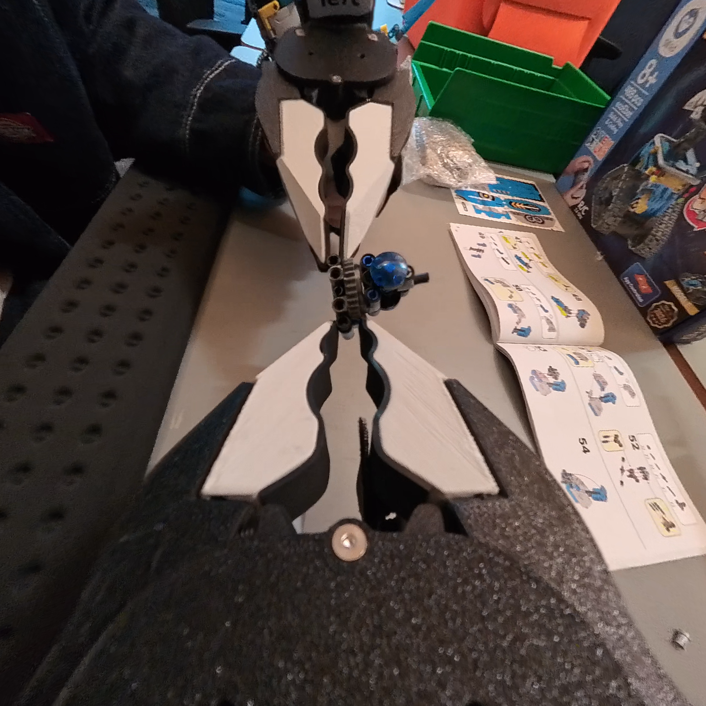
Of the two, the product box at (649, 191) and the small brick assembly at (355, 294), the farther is the product box.
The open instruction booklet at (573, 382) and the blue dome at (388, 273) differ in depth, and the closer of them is the blue dome.
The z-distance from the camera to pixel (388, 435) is 0.076 m.
